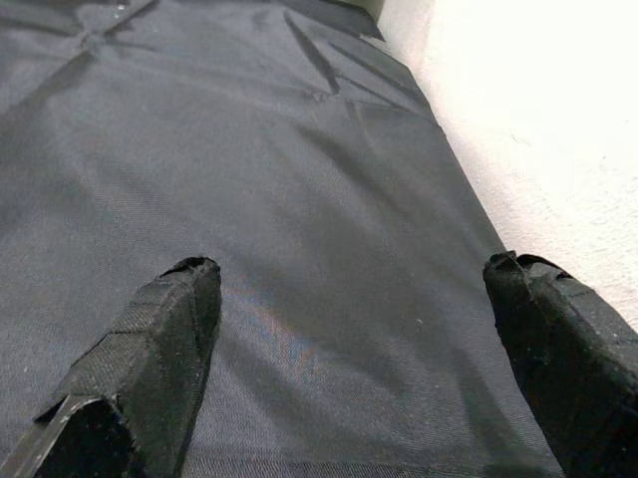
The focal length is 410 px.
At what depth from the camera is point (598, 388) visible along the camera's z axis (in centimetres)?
6.4

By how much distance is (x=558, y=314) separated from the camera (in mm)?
74

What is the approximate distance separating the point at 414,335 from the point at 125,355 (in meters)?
0.121

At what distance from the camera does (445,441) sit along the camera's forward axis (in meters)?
0.130

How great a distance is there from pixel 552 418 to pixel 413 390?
0.229 ft

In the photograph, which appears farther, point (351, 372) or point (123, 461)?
point (351, 372)

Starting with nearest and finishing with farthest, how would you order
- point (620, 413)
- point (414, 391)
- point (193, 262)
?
point (620, 413) < point (193, 262) < point (414, 391)

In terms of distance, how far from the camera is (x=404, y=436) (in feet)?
0.420

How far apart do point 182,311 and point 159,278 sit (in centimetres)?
1.6

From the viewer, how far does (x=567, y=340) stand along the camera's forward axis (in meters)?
0.071

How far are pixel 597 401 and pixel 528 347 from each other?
0.018 m

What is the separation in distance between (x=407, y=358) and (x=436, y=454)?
0.112ft

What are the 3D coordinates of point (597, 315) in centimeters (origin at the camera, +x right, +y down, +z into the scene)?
(4.8, 1.4, 7.0)

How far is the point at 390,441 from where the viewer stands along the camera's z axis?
0.412 ft

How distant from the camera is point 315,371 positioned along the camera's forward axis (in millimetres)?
133

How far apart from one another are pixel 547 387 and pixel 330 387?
71mm

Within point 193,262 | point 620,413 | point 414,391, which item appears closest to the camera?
point 620,413

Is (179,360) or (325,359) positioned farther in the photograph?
(325,359)

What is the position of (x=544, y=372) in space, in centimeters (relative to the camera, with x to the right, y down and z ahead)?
(4.3, 2.7, 7.7)

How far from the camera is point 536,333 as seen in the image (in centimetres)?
8.0

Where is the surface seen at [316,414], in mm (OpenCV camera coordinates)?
(-2, 55, 122)

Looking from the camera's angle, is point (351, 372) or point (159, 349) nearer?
point (159, 349)

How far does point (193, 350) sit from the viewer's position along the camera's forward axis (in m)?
0.084
